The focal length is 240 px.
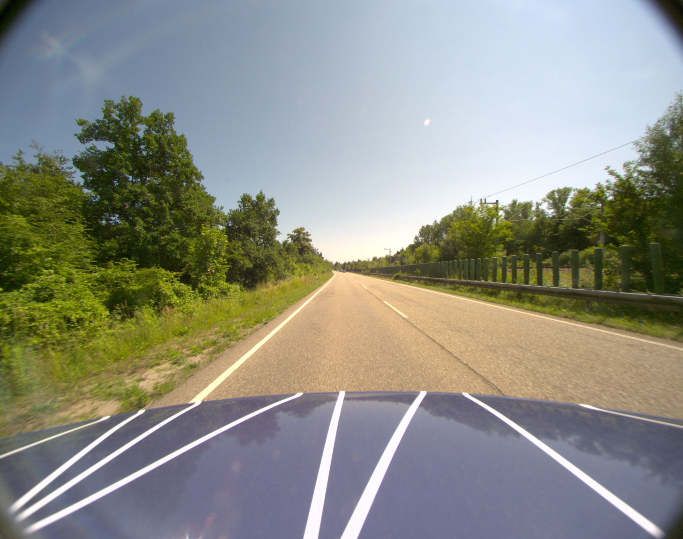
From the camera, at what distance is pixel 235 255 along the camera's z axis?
31.3 meters

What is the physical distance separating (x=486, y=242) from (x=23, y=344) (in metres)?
22.7

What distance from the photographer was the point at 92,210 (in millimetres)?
18431

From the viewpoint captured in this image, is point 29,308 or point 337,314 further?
point 337,314

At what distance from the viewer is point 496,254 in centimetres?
1930

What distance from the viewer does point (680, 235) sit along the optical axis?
7323mm

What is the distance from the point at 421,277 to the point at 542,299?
13274 millimetres

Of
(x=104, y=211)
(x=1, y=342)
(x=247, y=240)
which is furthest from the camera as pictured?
(x=247, y=240)

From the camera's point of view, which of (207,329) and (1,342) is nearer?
(1,342)

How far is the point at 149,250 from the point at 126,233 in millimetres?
1929

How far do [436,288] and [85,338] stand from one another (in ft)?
55.5

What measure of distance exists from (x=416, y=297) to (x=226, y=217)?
102 ft

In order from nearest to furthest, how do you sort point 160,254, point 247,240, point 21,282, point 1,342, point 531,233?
1. point 1,342
2. point 21,282
3. point 160,254
4. point 247,240
5. point 531,233

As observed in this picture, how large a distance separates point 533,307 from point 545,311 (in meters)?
0.97

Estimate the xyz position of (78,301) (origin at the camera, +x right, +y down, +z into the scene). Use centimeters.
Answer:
(-595, 66, 540)

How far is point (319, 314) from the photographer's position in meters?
9.26

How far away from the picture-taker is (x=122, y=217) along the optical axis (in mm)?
21360

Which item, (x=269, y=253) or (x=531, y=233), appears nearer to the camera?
(x=269, y=253)

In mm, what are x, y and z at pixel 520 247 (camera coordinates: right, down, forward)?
(45779, -6401, 61963)

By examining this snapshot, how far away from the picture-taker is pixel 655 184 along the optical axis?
26.8 ft

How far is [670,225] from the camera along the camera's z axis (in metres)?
7.81

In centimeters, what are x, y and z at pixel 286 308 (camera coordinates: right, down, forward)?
(-263, 169, 1113)

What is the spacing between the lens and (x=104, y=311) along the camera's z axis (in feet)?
21.8
